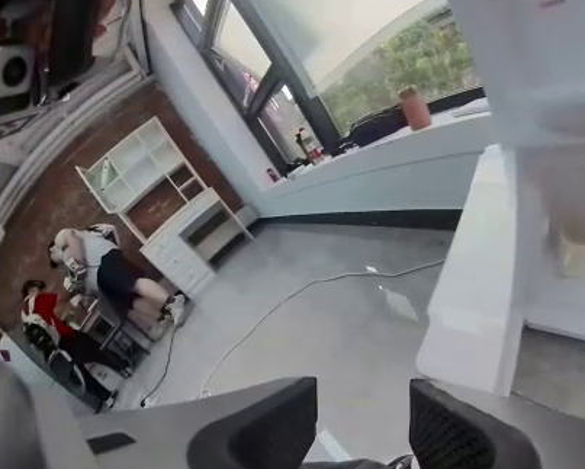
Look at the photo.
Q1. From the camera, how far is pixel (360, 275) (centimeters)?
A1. About 83.9 centimeters.

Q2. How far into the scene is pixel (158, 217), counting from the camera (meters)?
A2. About 2.922 meters.

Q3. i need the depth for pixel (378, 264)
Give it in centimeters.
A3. About 81.7 centimeters.

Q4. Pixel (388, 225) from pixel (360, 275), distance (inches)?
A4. About 12.7 inches.

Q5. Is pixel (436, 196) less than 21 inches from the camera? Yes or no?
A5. No.

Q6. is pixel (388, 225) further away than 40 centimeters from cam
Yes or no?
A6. Yes.

